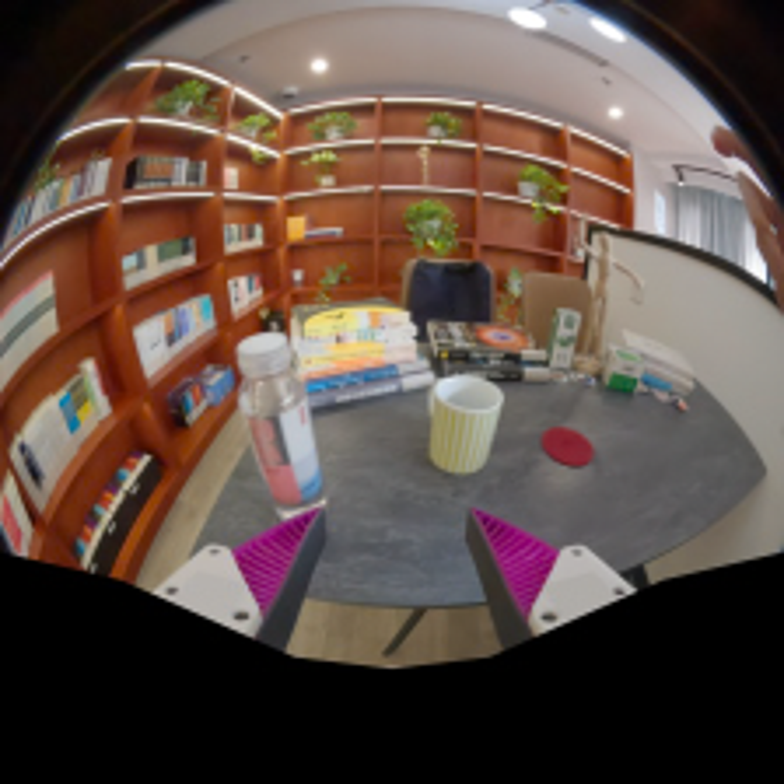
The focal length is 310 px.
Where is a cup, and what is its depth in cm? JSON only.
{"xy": [463, 411], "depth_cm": 31.3}
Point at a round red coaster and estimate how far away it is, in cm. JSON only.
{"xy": [568, 446], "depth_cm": 38.8}
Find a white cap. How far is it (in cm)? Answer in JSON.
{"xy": [267, 351], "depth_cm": 20.9}
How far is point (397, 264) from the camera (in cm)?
248.0
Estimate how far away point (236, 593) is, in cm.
6.6
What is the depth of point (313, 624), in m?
0.767
